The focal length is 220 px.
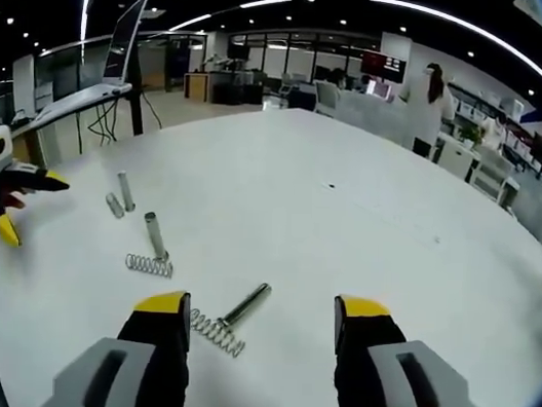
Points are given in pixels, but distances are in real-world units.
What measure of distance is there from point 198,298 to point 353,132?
0.82 meters

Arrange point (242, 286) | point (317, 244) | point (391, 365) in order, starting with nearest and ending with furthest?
point (391, 365), point (242, 286), point (317, 244)

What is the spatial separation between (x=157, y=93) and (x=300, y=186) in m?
6.67

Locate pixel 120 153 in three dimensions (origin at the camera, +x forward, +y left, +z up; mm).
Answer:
(399, 340, 114)

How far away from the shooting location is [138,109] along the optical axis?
1.833 ft

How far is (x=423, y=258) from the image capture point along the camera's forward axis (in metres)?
0.26

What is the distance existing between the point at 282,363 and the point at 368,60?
3.41 meters

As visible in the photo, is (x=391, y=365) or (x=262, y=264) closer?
(x=391, y=365)

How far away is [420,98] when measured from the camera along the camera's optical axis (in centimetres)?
154.6

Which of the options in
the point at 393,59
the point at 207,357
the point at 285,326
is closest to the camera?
the point at 207,357

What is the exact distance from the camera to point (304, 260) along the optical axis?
236 millimetres

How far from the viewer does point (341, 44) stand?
4.51m

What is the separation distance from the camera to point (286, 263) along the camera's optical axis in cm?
22.9

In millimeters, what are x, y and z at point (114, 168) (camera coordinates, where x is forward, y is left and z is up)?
(346, 309, 71)

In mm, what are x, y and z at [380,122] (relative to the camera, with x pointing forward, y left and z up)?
(988, -582, 421)

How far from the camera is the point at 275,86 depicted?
5510 mm

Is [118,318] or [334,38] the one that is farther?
[334,38]

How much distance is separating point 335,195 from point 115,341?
0.36 m

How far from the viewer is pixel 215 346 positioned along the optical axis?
0.472ft

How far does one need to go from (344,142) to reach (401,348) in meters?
0.66

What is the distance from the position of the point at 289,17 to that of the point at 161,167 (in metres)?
6.40

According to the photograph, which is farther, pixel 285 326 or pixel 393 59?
pixel 393 59

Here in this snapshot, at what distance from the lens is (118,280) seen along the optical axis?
0.17m
